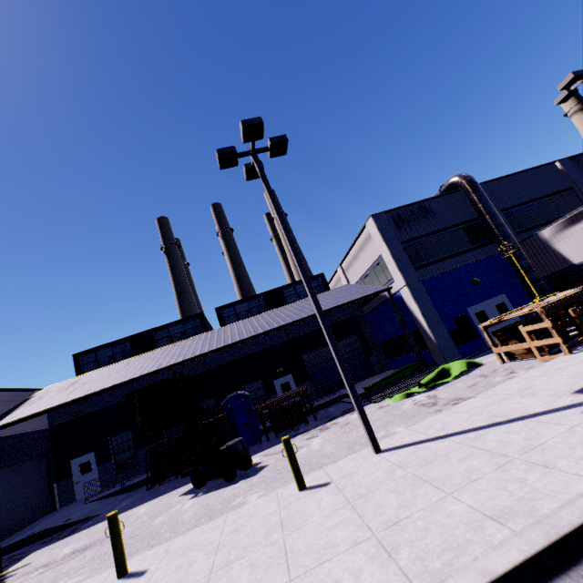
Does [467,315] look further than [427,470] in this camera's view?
Yes

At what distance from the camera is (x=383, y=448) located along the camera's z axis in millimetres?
7406

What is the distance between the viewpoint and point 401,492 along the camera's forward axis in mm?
5035

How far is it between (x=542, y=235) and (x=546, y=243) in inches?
20.6

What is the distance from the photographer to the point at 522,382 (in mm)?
8305

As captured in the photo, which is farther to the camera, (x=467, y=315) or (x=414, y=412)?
(x=467, y=315)

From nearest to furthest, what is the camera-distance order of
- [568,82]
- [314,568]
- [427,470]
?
[314,568], [427,470], [568,82]

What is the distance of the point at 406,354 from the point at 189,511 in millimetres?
16345

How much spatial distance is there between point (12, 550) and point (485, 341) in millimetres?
25764

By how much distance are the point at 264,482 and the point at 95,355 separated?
22.0 metres

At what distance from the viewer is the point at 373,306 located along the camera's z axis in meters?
23.0

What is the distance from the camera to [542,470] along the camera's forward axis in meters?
4.14

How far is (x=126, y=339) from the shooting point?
82.0ft

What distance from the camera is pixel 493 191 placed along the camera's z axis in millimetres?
20656

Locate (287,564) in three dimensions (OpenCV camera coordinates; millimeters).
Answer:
(-61, 4029, 4305)

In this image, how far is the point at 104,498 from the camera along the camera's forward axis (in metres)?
16.4

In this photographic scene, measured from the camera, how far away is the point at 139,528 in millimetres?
9273

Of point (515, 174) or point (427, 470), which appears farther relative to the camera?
point (515, 174)

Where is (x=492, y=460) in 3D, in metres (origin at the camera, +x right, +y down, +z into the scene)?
(3.38, 2.84, 4.91)

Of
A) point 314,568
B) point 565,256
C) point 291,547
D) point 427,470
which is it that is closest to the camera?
point 314,568

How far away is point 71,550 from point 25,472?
11.3m

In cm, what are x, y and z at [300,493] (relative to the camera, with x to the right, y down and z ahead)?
(20, 463, 670)

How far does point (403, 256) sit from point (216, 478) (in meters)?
15.1
